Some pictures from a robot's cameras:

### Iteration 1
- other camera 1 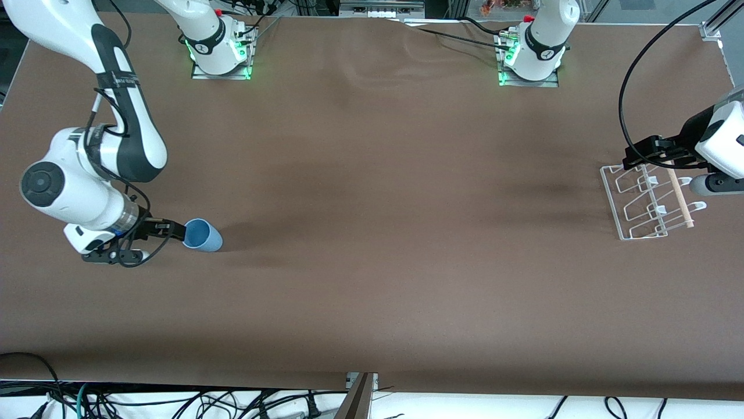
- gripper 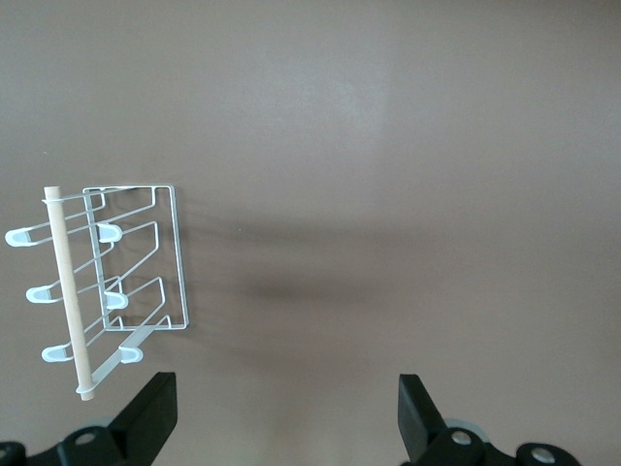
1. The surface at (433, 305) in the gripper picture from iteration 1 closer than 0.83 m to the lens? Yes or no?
Yes.
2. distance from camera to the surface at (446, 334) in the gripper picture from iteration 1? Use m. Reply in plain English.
0.601 m.

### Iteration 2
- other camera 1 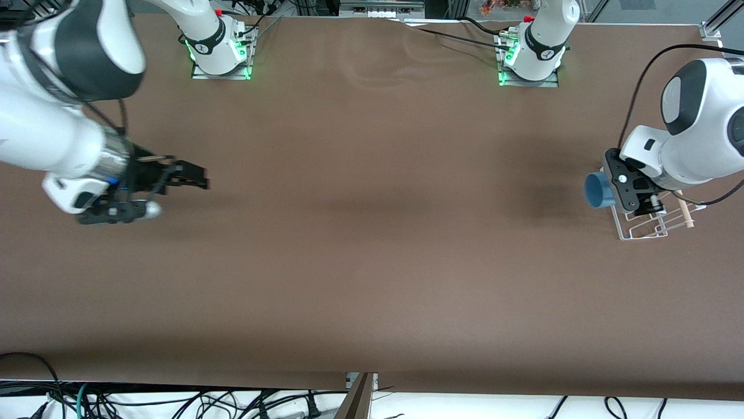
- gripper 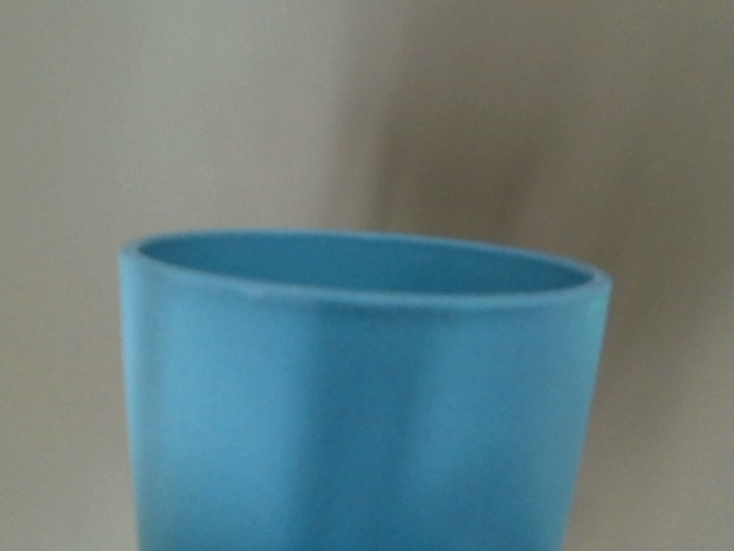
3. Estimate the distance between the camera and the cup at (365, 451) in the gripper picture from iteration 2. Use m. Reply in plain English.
Roughly 0.086 m.

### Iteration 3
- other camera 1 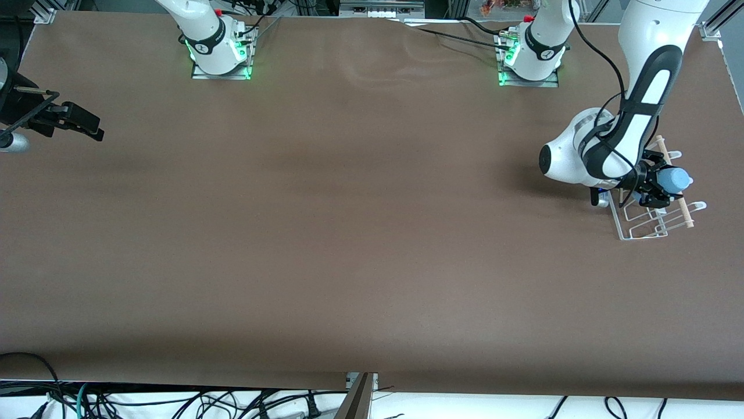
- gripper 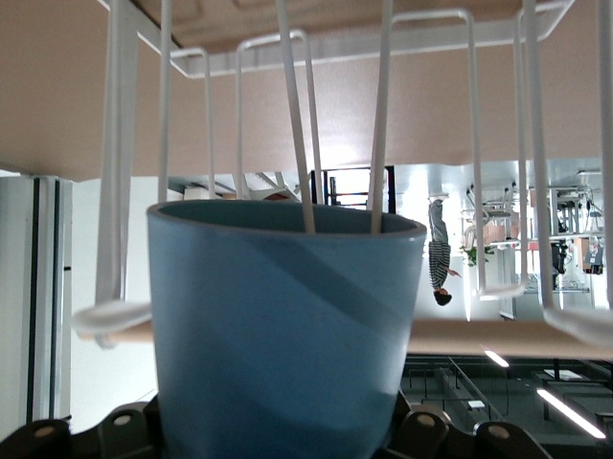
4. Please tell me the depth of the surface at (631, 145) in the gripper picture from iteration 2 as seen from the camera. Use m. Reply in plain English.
It's 0.394 m away.
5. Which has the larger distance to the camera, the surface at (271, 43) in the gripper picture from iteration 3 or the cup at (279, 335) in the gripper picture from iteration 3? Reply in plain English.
The surface at (271, 43) in the gripper picture from iteration 3 is further away.
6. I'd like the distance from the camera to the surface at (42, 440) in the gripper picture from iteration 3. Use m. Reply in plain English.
Roughly 0.096 m.
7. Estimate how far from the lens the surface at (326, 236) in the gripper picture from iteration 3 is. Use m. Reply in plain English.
The surface at (326, 236) in the gripper picture from iteration 3 sits about 0.071 m away.
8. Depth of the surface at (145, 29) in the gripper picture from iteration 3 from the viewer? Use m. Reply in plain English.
Depth: 0.205 m.
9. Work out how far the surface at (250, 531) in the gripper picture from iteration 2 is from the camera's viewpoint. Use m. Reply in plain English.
0.091 m from the camera.
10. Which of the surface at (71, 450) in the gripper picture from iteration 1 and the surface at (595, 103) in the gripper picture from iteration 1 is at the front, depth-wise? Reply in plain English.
The closer one is the surface at (71, 450) in the gripper picture from iteration 1.
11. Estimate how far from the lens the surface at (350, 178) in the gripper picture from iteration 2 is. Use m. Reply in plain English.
Around 0.387 m.
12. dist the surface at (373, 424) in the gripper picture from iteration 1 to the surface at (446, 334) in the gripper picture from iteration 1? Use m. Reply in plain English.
Best guess: 0.202 m.
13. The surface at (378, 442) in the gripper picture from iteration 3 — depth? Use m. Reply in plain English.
About 0.094 m from the camera.
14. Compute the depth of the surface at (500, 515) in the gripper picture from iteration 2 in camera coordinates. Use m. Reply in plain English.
0.098 m from the camera.
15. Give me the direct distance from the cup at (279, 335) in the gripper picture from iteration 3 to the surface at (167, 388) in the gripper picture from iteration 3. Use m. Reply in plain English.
About 0.036 m.
